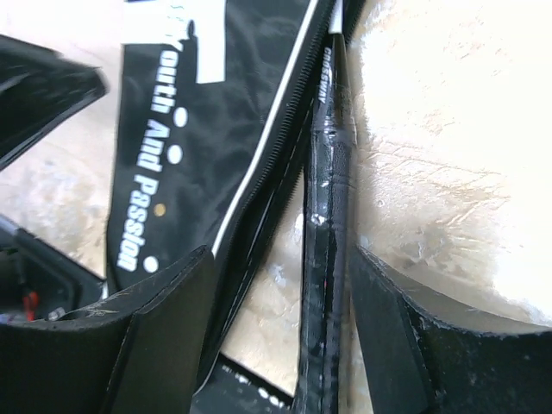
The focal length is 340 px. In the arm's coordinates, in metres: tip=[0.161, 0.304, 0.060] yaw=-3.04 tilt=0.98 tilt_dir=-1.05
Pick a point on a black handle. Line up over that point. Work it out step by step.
Black handle: at (329, 216)
Spot straight below the gripper: (308, 246)
Gap right in the image ≈ 0.011 m
Gap up in the image ≈ 0.016 m
Image right, in the arm's axes = (cos(yaw), sin(yaw)) = (cos(-3.04), sin(-3.04)) = (-0.995, -0.101)
Image up, in the arm's axes = (-sin(yaw), cos(yaw)) = (0.101, -0.995)
Move = gap right × image right + gap up × image up = 0.011 × (-0.995, -0.101) + 0.016 × (0.101, -0.995) = (-0.009, -0.017) m
New position = tip + move = (0.161, 0.304) + (-0.009, -0.017) = (0.152, 0.287) m
Distance to move = √((-0.009)² + (-0.017)²) = 0.019 m
Lined up before the move (within 0.02 m)? 0.019 < 0.02, so yes
